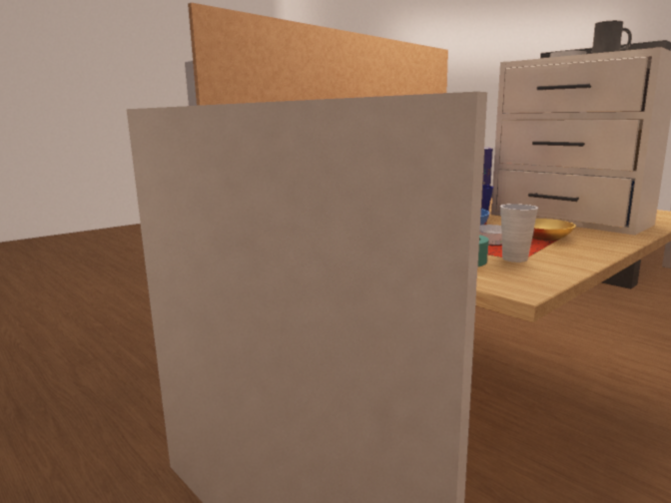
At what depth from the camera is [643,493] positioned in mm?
1321

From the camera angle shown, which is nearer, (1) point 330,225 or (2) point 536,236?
(1) point 330,225

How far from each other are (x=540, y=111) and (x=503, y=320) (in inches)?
58.90

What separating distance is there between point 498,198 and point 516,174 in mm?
94

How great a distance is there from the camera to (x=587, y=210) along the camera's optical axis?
1.262 metres

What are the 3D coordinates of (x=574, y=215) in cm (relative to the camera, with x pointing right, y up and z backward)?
(66.0, 10.1, -129.0)

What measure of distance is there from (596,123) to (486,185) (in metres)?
0.346

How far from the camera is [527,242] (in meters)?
0.960

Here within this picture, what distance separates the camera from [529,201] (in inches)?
54.38

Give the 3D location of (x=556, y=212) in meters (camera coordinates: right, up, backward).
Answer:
(0.626, 0.112, -1.327)

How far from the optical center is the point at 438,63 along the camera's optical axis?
2.044 meters

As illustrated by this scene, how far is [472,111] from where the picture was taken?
53.0 centimetres

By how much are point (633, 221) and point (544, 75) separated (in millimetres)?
458

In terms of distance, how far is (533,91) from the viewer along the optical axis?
1315 millimetres

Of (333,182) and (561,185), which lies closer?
(333,182)

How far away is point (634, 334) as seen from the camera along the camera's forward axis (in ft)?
7.631

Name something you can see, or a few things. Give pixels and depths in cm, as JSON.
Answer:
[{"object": "cup", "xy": [517, 231], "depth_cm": 95.1}, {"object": "mug", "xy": [609, 36], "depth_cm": 122.1}, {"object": "bowl", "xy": [551, 233], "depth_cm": 111.2}]

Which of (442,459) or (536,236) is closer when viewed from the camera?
(442,459)
